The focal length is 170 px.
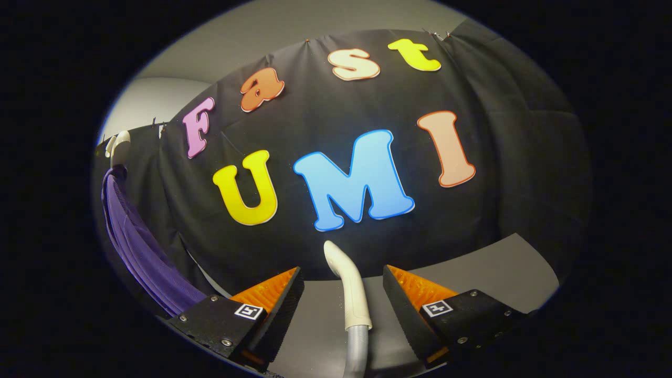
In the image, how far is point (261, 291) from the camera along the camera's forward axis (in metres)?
0.096

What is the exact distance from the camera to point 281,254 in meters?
0.650

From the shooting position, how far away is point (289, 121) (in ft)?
1.803

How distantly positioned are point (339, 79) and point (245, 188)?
613mm

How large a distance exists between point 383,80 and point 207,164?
861mm

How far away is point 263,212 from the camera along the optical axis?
0.634 metres

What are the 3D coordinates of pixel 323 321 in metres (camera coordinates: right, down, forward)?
(-0.031, 0.243, 0.215)

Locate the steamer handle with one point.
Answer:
[350, 286]

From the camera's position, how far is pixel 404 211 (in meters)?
0.528

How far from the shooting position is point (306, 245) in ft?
2.047

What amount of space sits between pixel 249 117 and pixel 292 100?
0.207 m

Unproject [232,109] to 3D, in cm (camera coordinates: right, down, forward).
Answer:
(-50.2, -45.5, 57.4)

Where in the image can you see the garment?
[137,251]

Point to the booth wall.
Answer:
(525, 157)

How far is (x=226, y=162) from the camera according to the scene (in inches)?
24.51

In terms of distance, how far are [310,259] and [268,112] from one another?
687 mm

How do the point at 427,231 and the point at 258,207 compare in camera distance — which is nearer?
the point at 427,231

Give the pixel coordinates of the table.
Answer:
[499,270]

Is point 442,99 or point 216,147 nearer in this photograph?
point 442,99

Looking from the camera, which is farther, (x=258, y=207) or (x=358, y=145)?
(x=258, y=207)

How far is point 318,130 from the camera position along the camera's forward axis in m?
0.537
